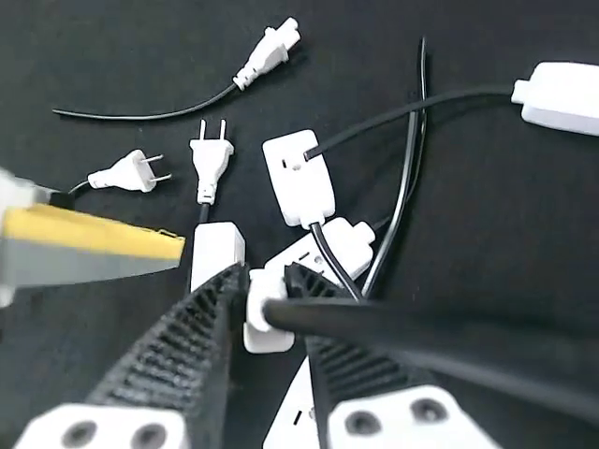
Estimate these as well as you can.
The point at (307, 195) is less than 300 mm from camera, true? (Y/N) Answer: Y
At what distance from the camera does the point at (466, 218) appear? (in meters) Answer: 0.223
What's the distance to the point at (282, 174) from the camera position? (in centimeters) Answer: 22.4
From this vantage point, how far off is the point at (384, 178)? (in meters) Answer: 0.238
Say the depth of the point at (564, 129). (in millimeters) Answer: 230
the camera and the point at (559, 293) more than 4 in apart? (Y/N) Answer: Y
